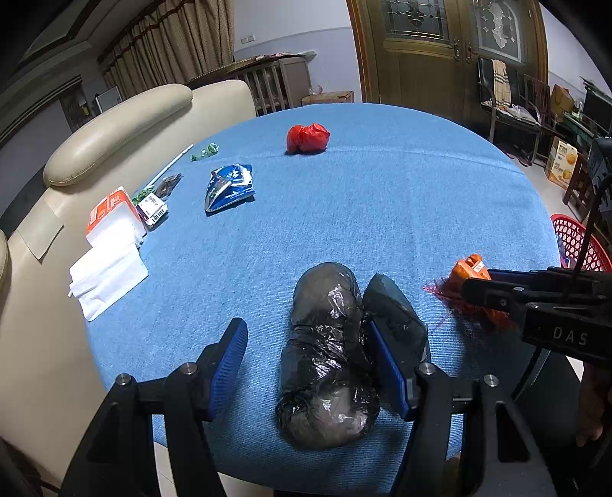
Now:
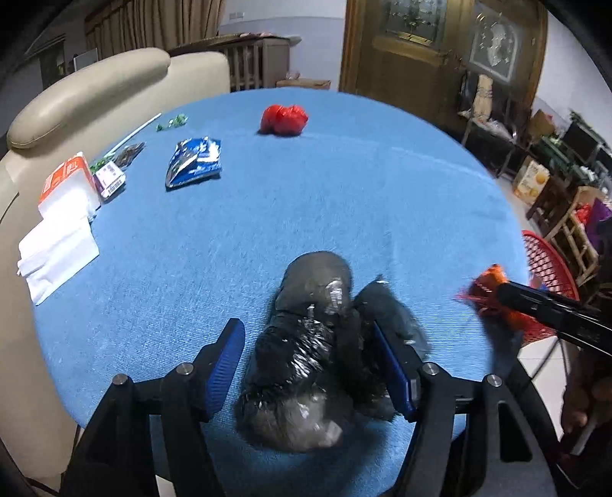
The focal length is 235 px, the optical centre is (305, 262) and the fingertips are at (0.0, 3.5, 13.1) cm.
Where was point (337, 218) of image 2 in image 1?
[362, 224]
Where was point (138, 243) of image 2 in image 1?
[183, 263]
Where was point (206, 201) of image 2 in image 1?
[242, 222]
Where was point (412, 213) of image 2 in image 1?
[434, 210]
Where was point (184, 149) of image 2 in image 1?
[218, 177]
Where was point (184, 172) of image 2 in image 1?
[220, 198]
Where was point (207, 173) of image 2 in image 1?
[242, 196]
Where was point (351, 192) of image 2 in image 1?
[376, 199]
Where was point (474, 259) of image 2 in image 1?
[499, 249]
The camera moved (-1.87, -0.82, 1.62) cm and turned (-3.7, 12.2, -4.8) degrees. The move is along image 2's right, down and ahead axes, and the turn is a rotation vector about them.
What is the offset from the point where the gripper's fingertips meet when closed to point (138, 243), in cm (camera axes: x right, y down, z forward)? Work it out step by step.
Same point in image 1: (183, 263)
Lens distortion: too large to triangulate
Estimated depth ≈ 19.2 cm
Right of the camera ≈ -16.7 cm
Down from the camera ≈ -1.9 cm
Offset = (right, down, depth) - fingertips = (-16.7, -1.9, 19.2) - (0.0, 3.5, 13.1) = (-16.7, -5.4, 6.1) cm
Between the fingers? no
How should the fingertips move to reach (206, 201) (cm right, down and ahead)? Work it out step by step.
Same point in image 1: (242, 222)
Lens distortion: too large to triangulate
Estimated depth ≈ 22.9 cm
Right of the camera ≈ -10.6 cm
Down from the camera ≈ -6.5 cm
Offset = (right, down, depth) - fingertips = (-10.6, -6.5, 22.9) - (0.0, 3.5, 13.1) = (-10.6, -10.0, 9.8) cm
Between the fingers? no
